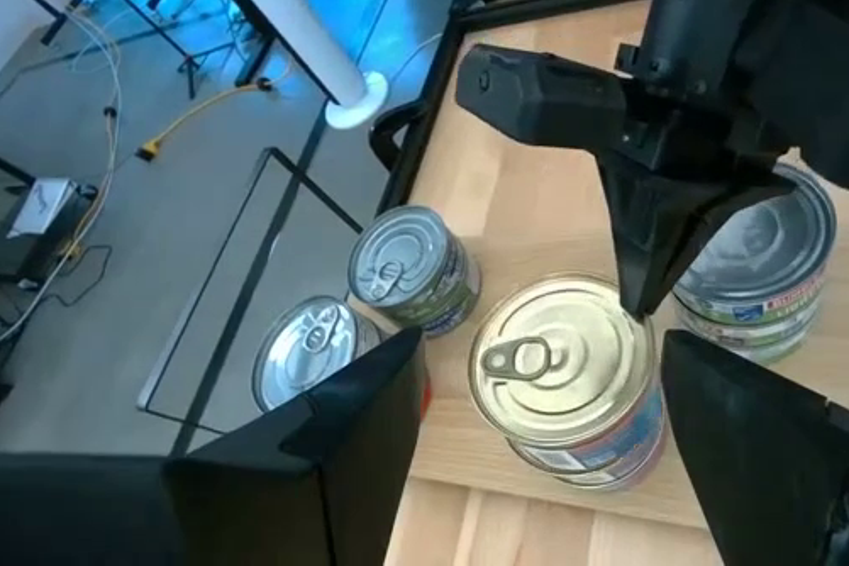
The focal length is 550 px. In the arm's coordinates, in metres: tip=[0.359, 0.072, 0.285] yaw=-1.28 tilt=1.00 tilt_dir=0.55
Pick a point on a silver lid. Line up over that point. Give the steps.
Silver lid: pixel (400, 251)
Where the gripper would land: (689, 547)
Gap right in the image: about -0.158 m
Gap up in the image: about 0.194 m
Image right, in the arm's axes = (cos(yaw), sin(yaw)) = (cos(-1.28), sin(-1.28)) = (0.287, -0.958)
Image up, in the arm's axes = (-sin(yaw), cos(yaw)) = (0.958, 0.287)
Move = gap right * image right + gap up * image up = -0.158 * (0.287, -0.958) + 0.194 * (0.958, 0.287) = (0.141, 0.207) m
Target = tip + move = (0.359, 0.072) + (0.141, 0.207) = (0.500, 0.279) m
Distance to move = sqrt(0.141^2 + 0.207^2) = 0.250 m
Lined up already (within 0.02 m)? 0.250 >= 0.02, so no
